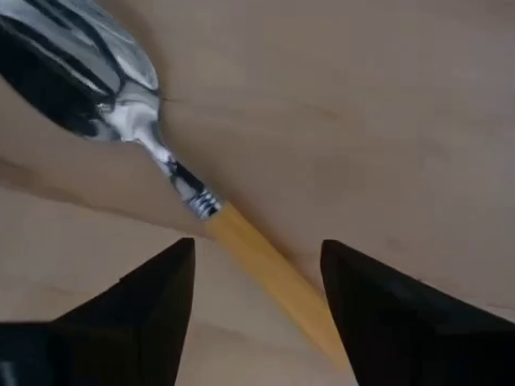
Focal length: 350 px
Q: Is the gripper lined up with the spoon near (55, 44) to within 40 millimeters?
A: no
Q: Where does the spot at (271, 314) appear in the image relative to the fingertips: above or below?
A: below
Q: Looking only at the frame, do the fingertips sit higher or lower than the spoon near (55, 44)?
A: lower
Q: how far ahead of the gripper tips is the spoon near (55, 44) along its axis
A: 0.9 inches
